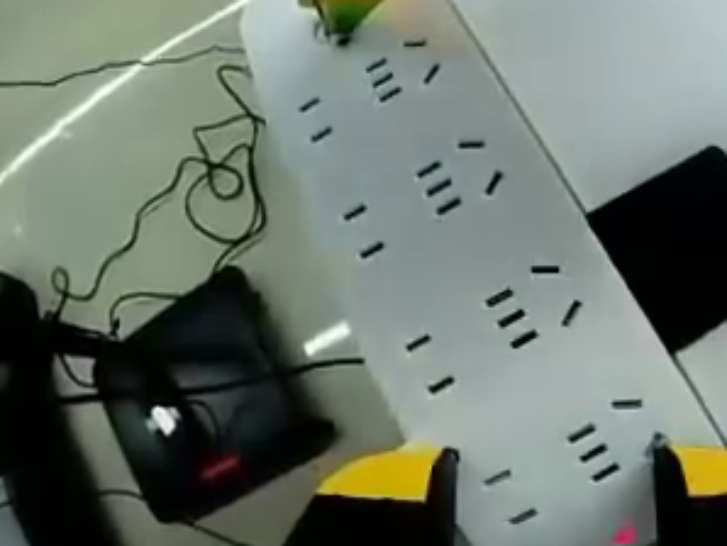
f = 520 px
Estimate depth: point (686, 127). (in cm) Round it. Say it as you would aloud.
Fourteen centimetres.

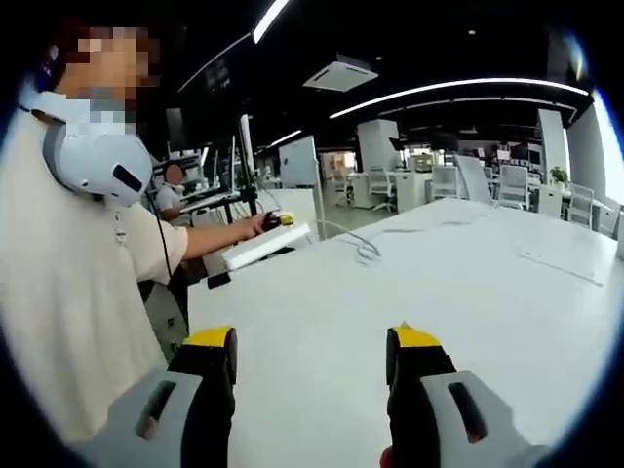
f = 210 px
Estimate depth: point (385, 264). (in cm) Round it. Say it as you would aloud.
Thirty-seven centimetres.

